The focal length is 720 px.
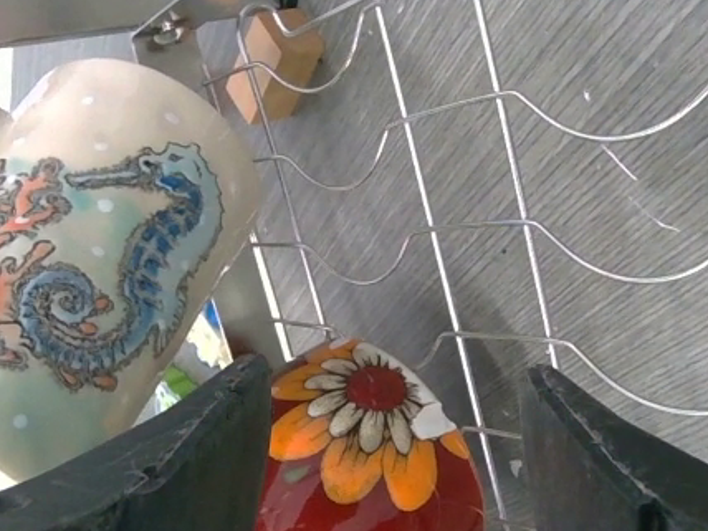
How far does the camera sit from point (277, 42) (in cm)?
31.8

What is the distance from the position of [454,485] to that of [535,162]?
0.401ft

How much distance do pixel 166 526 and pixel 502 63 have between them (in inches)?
8.47

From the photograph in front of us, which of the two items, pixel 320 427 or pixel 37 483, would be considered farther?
pixel 320 427

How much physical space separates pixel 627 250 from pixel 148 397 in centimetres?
16.3

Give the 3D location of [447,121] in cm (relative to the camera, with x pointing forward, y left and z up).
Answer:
(28.7, -3.8, 5.8)

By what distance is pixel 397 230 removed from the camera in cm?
33.2

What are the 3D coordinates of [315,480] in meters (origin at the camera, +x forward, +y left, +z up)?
(0.242, 0.013, -0.073)

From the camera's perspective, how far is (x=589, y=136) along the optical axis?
0.239m

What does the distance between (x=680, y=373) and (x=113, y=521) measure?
0.708 feet

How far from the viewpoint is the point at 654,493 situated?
0.076 metres

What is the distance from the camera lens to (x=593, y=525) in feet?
0.291

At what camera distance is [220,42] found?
1.157ft

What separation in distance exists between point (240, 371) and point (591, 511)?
0.072 meters

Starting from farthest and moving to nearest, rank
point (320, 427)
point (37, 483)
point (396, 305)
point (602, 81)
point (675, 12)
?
point (396, 305)
point (320, 427)
point (602, 81)
point (675, 12)
point (37, 483)

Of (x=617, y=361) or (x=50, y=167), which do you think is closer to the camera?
(x=50, y=167)

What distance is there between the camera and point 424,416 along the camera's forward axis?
261 mm

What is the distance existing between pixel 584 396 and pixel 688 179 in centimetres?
12.7

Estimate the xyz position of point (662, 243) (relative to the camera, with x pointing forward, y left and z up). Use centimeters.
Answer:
(23.0, -10.2, 0.7)

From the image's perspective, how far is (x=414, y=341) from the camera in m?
0.347

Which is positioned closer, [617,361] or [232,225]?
[232,225]

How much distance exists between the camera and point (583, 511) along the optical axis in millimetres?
94

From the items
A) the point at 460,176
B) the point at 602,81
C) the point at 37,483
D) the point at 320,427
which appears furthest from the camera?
the point at 460,176
